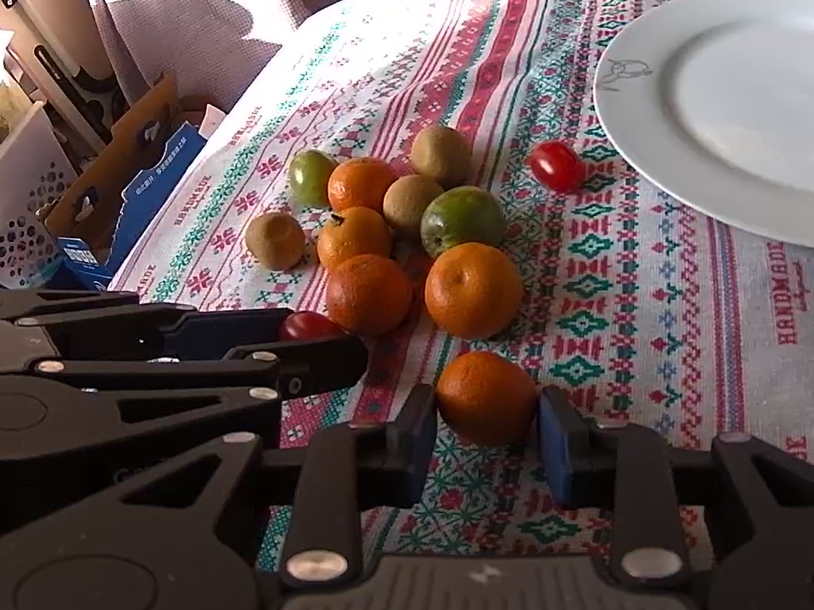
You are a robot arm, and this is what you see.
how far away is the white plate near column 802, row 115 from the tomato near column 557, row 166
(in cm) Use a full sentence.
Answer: A string stretched from the tomato near column 557, row 166 to the white plate near column 802, row 115 would measure 11.6 cm.
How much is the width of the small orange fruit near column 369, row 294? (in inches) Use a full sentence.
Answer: The span of the small orange fruit near column 369, row 294 from edge to edge is 1.3 in.
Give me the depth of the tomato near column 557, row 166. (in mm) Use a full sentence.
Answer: The estimated depth of the tomato near column 557, row 166 from the camera is 230 mm.
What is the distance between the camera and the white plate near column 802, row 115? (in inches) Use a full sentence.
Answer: In this image, the depth of the white plate near column 802, row 115 is roughly 8.6 in.
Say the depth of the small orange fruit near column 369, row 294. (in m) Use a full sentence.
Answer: In camera coordinates, the small orange fruit near column 369, row 294 has a depth of 0.200 m.
